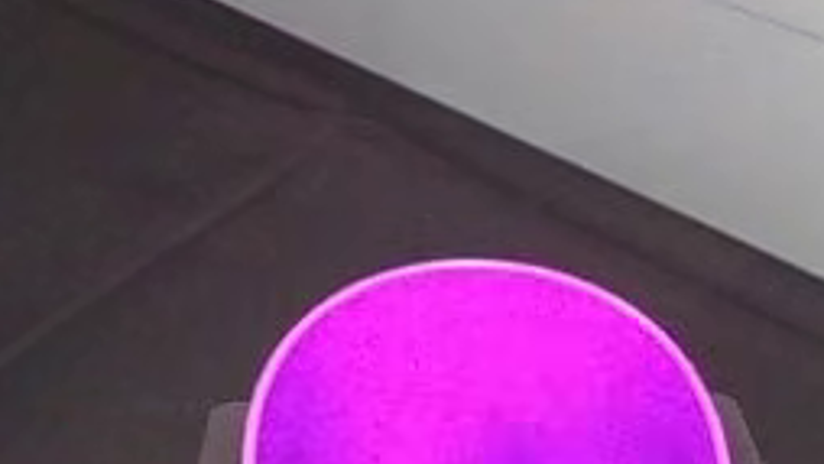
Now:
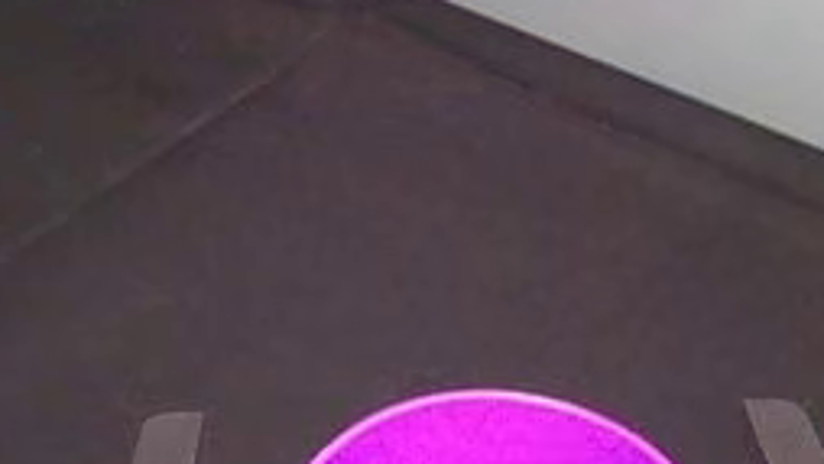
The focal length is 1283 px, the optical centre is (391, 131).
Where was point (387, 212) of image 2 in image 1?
hidden
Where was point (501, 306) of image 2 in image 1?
hidden
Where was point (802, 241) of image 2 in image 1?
[775, 362]
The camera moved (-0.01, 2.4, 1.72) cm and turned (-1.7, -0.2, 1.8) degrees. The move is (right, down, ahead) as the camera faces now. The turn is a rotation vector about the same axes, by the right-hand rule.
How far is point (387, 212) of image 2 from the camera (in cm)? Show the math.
Same point in image 1: hidden, so can't triangulate
Depth ≈ 39.6 cm
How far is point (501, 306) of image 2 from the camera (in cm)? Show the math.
Same point in image 1: hidden, so can't triangulate
Depth ≈ 36.4 cm
